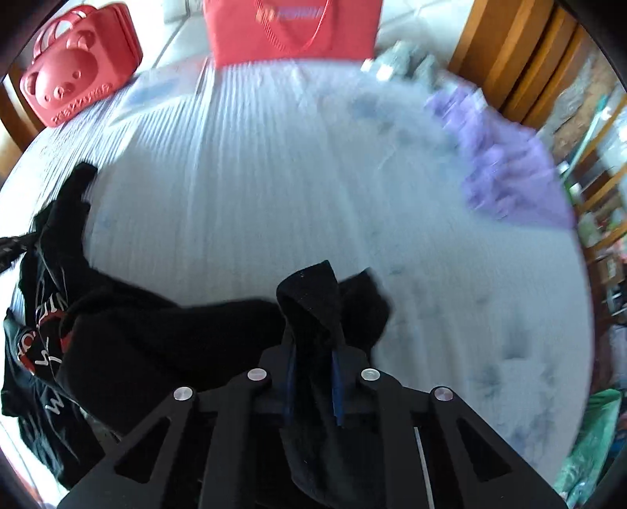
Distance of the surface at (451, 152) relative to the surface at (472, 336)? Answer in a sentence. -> I get 0.210 m.
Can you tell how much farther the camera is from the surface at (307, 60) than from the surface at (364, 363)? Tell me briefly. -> Roughly 0.216 m.
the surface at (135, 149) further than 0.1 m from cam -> Yep.
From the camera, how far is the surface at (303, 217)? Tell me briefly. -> Depth: 0.188 m.
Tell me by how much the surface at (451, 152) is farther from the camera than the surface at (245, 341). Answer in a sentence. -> Depth difference is 0.097 m.
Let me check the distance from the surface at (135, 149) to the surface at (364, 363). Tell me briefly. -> 0.323 m
